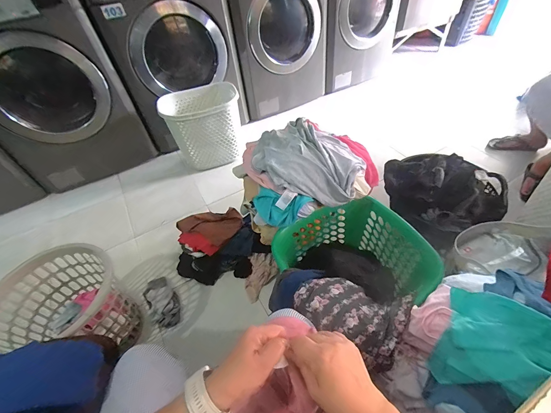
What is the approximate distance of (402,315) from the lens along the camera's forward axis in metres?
0.641

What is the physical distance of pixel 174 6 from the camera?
1684 mm

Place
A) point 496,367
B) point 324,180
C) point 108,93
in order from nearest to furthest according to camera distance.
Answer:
point 496,367 < point 324,180 < point 108,93

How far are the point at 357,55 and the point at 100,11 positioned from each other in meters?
1.643

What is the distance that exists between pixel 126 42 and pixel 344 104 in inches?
58.41

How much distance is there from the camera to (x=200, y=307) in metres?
1.160

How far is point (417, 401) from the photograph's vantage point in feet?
1.951

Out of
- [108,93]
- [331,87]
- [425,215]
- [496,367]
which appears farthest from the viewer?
[331,87]

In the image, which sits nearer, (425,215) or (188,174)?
(425,215)

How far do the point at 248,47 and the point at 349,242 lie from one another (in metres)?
1.395

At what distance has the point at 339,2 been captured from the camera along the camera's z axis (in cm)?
179.6

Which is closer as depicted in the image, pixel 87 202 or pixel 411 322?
pixel 411 322

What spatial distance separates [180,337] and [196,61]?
1.549 metres

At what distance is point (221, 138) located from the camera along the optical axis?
5.356 feet

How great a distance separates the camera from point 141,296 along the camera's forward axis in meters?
1.203

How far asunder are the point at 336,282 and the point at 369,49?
206.2cm

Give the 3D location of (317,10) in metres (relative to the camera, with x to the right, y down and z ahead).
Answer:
(0.272, -1.244, 1.758)

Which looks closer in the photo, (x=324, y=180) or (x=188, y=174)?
(x=324, y=180)

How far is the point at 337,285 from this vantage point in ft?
2.292

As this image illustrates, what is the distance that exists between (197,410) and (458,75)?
271.0 centimetres

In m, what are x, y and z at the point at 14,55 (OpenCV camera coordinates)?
(-1.053, -0.610, 1.171)

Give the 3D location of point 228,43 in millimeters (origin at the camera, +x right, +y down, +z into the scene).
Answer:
(-277, -975, 1674)

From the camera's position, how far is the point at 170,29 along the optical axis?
1.682 meters
